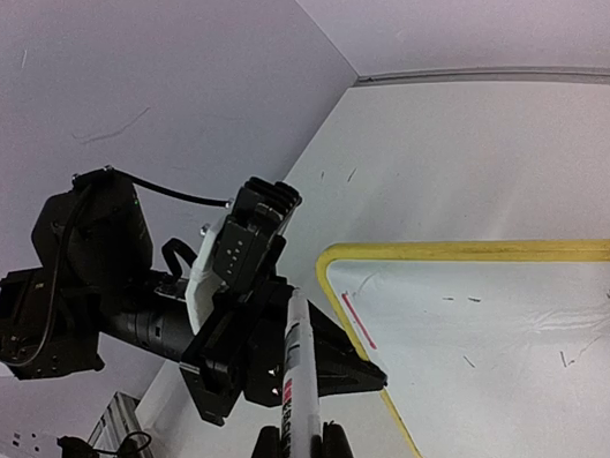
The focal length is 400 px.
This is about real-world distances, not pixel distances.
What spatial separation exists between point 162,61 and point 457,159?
1.465ft

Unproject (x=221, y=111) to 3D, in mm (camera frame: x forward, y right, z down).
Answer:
(620, -135, -192)

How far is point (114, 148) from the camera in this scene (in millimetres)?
540

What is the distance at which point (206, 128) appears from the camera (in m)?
0.61

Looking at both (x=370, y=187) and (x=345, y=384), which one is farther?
(x=370, y=187)

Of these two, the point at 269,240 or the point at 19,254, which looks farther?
the point at 19,254

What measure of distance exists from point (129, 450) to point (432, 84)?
2.399 ft

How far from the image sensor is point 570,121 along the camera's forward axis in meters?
0.36

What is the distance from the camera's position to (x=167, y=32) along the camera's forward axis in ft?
1.77

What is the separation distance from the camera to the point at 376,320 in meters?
0.18

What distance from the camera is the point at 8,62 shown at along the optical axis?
1.369ft

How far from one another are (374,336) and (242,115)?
1.733 ft

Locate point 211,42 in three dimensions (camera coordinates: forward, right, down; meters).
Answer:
(0.580, -0.149, -0.300)

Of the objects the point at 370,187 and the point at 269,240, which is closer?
the point at 269,240

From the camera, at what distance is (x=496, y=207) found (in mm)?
373

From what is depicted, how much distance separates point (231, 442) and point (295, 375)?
39.3cm

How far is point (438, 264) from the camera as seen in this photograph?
13.5 centimetres

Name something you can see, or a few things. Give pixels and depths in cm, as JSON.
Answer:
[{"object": "white marker", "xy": [300, 367], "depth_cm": 11.3}]
